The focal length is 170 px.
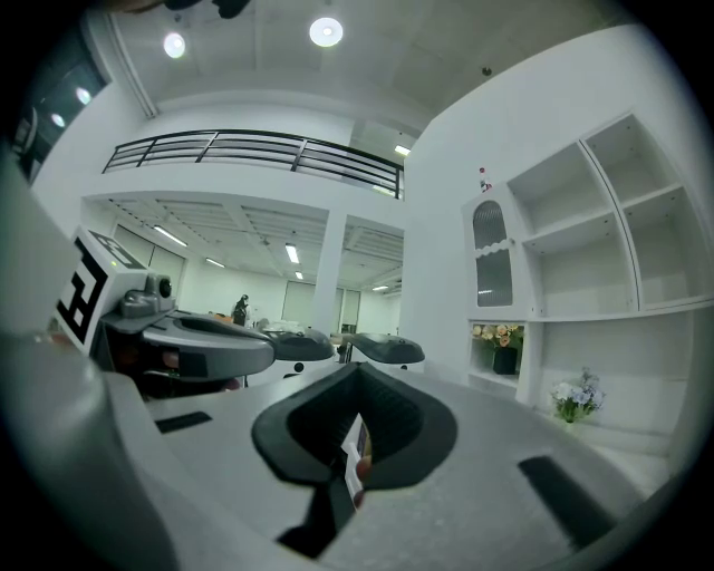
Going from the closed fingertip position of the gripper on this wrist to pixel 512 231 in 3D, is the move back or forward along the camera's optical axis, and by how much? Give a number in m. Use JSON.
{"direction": "forward", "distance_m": 0.457}

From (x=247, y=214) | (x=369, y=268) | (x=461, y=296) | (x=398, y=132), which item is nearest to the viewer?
(x=461, y=296)

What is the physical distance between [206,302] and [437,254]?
7930 millimetres

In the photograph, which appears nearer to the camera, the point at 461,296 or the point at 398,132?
the point at 461,296

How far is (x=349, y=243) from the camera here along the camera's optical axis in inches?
120.23

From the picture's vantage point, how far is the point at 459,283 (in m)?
1.153

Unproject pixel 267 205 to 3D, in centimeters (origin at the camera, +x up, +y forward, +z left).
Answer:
(93.7, 187.6, 115.2)

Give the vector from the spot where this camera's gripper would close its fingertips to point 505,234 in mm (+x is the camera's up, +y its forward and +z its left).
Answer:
(254, 489, -667)

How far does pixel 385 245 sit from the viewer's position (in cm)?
331.0

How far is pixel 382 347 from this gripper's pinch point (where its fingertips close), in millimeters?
1039

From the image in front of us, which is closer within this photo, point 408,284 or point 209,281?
point 408,284

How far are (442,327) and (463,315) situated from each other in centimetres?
23.8

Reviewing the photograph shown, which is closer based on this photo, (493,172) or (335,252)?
(493,172)

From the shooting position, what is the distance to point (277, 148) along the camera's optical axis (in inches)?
80.97

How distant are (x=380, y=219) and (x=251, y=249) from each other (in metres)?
3.784

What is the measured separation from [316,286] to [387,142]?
13.404ft

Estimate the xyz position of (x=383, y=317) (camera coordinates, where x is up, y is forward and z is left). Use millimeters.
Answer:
(-1459, 6378, -968)

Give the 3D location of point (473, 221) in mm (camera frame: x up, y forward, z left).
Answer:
(318, 783, -627)

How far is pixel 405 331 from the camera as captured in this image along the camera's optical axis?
68.94 inches

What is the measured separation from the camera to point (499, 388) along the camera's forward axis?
2.166ft

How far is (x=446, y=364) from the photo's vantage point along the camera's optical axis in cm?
110.3

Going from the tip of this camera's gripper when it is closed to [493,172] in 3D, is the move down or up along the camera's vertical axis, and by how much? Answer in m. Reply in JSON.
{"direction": "up", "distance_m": 0.811}

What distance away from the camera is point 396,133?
3194 mm

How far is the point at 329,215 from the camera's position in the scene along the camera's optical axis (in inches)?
74.59

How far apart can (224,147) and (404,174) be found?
2970 mm

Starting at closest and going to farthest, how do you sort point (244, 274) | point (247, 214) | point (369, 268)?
point (247, 214) → point (369, 268) → point (244, 274)

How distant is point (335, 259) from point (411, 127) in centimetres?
341.4
